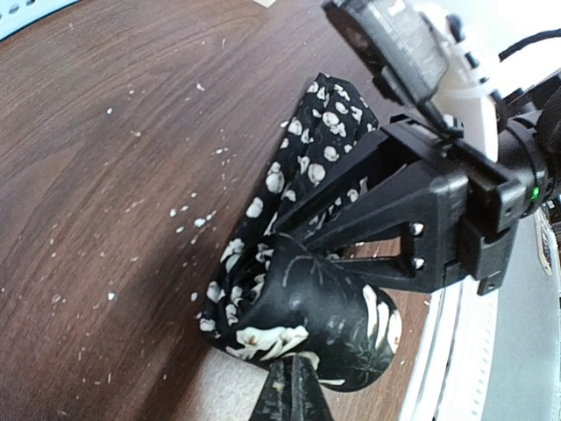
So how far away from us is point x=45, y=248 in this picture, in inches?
4.3 inches

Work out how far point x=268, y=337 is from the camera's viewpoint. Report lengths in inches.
3.3 inches

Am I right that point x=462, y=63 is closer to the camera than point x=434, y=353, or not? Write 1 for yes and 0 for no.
1

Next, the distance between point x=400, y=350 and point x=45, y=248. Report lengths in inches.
9.1 inches

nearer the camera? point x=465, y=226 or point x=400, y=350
point x=465, y=226

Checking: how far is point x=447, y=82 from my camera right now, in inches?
3.7 inches

